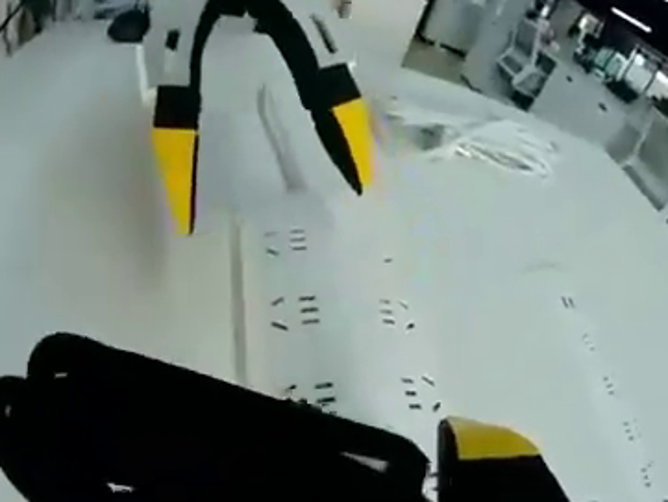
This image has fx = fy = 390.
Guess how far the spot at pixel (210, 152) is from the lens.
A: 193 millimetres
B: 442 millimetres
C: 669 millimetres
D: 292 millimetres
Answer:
D
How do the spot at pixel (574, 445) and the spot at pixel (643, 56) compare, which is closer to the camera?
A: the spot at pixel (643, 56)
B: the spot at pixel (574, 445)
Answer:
B
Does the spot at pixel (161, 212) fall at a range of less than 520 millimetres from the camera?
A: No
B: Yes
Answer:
B
